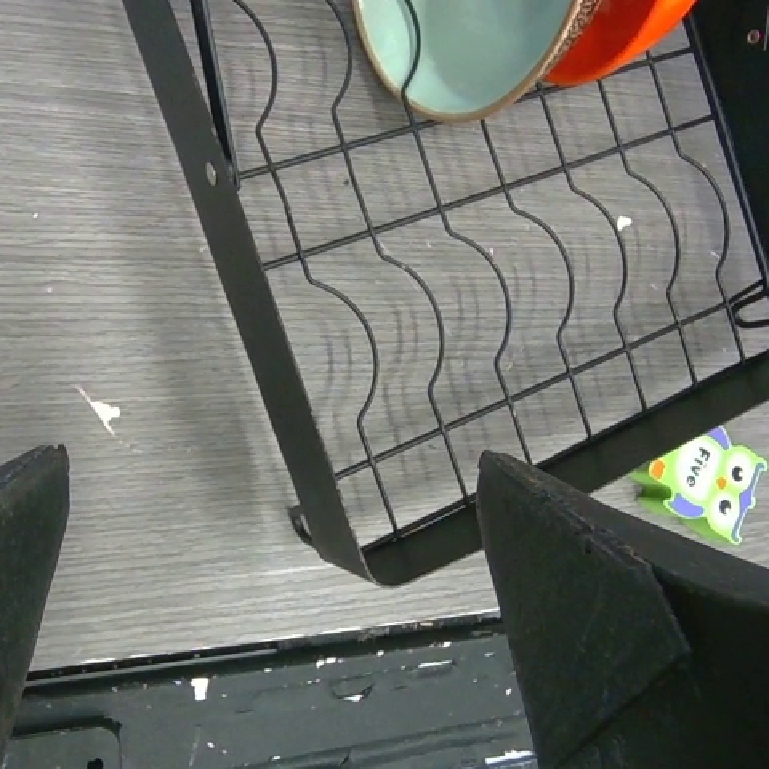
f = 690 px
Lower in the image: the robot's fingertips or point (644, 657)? point (644, 657)
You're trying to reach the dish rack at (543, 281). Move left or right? right
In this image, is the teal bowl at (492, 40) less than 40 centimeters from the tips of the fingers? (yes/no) yes
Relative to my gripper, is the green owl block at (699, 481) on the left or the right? right
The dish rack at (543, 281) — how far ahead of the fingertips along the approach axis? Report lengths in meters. 0.177
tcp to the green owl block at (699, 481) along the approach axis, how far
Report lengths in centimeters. 10.3
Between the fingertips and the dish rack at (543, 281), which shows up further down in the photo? the fingertips
